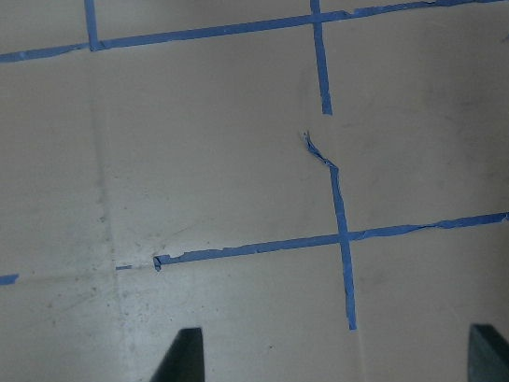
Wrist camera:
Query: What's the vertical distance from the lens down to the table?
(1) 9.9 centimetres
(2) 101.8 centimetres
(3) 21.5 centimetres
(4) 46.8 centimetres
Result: (4) 46.8 centimetres
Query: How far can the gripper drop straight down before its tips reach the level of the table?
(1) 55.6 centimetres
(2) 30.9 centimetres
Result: (2) 30.9 centimetres
